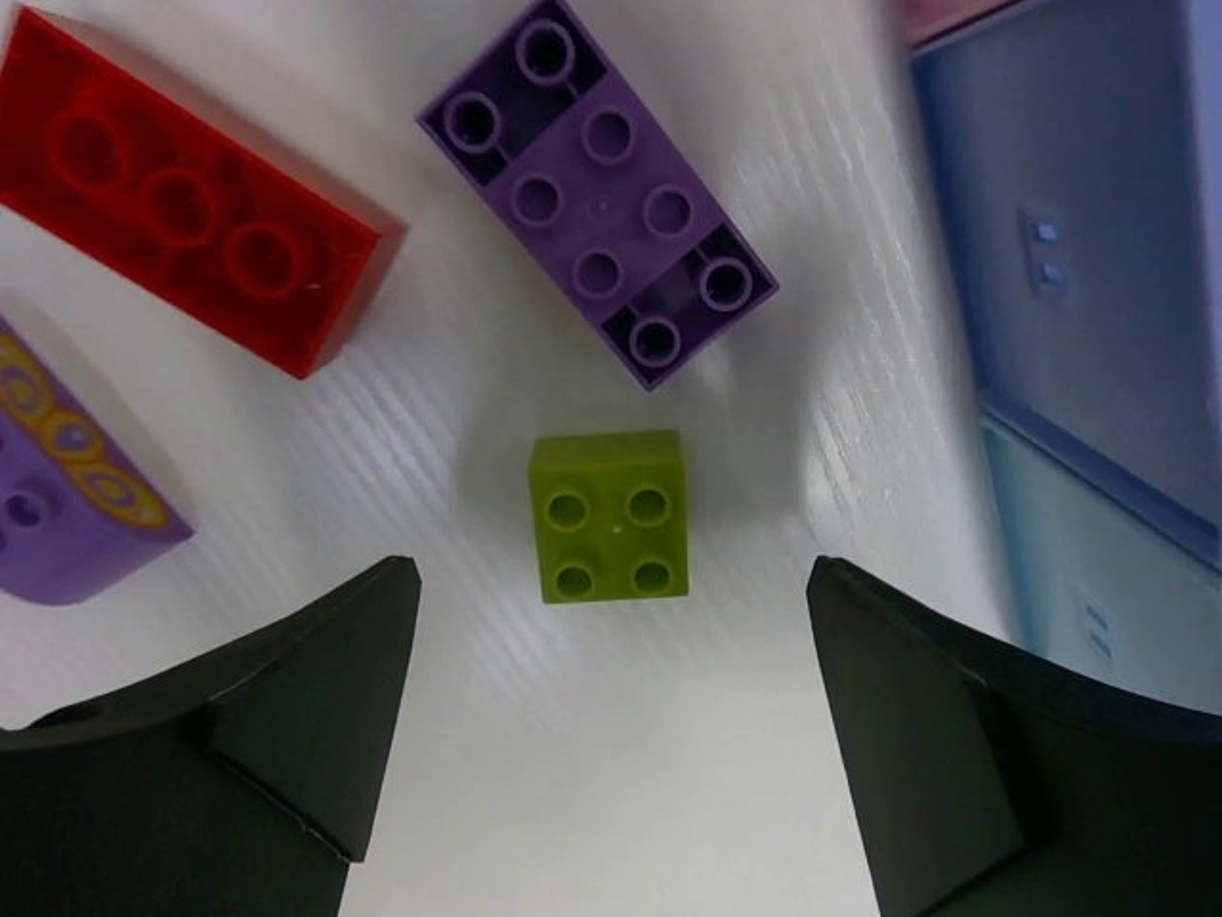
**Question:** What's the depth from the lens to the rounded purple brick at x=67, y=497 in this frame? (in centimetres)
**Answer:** I'd say 15 centimetres.

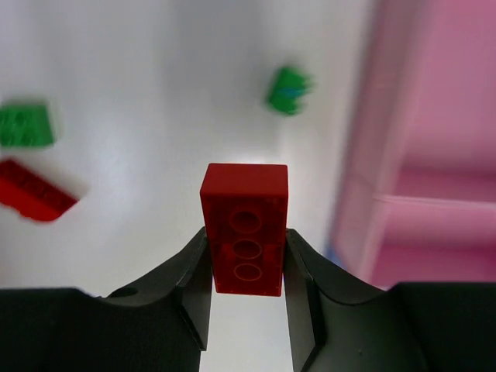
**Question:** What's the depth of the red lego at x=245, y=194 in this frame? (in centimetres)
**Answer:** I'd say 11 centimetres.

